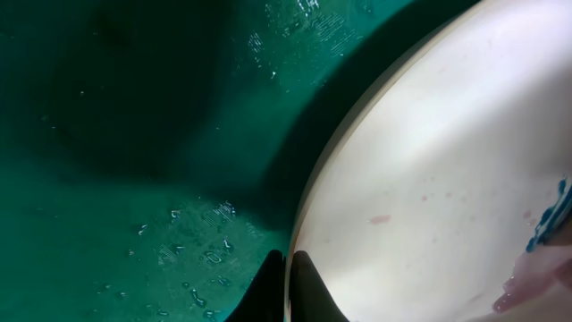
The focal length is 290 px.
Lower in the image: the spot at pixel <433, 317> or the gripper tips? The spot at pixel <433, 317>.
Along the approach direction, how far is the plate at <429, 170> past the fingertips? About 0.019 m.
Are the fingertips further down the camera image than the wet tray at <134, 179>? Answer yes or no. Yes.
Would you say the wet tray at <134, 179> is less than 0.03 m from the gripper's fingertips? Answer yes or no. No.
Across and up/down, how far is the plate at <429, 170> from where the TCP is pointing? 0.050 m to the right, 0.025 m up.
